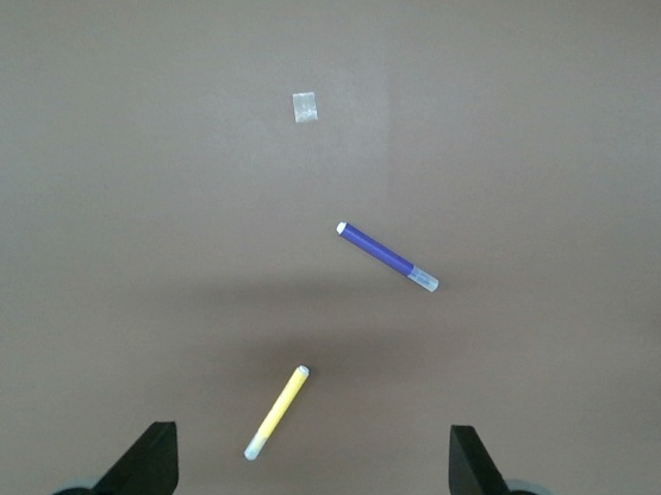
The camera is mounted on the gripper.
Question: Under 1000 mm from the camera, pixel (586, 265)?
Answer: yes

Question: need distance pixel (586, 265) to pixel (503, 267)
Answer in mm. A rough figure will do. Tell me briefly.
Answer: Looks like 100 mm.

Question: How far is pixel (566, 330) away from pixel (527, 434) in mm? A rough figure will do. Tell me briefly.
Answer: Straight line: 141 mm.

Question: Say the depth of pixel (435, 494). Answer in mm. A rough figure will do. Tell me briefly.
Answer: Roughly 569 mm from the viewpoint.

